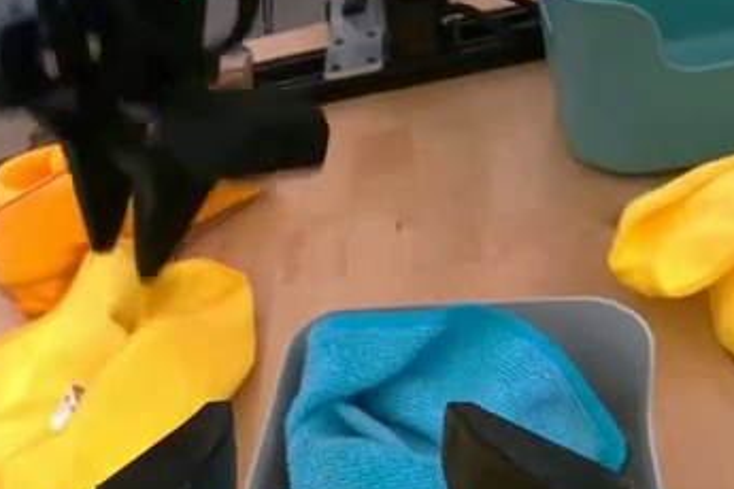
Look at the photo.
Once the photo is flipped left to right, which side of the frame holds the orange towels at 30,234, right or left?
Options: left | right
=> right
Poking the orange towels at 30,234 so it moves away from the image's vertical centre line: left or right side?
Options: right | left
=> right
